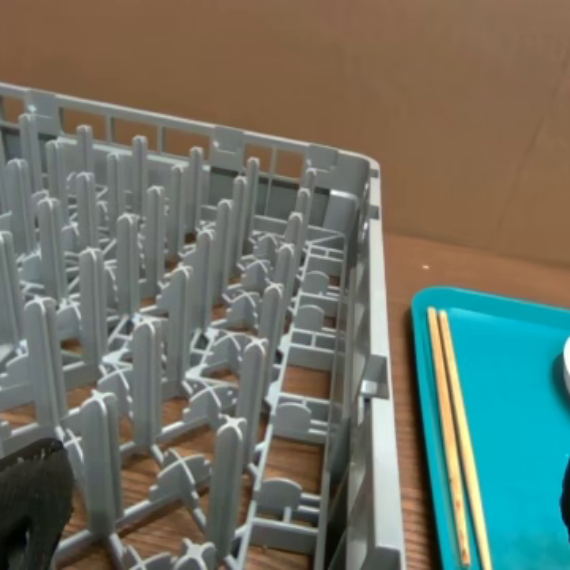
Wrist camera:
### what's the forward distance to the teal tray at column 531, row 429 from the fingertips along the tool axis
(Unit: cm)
21 cm.

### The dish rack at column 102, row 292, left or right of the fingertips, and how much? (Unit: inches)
5 in left.

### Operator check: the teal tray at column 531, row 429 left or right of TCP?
Right.

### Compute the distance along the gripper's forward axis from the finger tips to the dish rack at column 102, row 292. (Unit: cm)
20 cm.

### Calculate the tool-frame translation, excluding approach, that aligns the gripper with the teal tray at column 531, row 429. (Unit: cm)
15 cm right; 18 cm down.

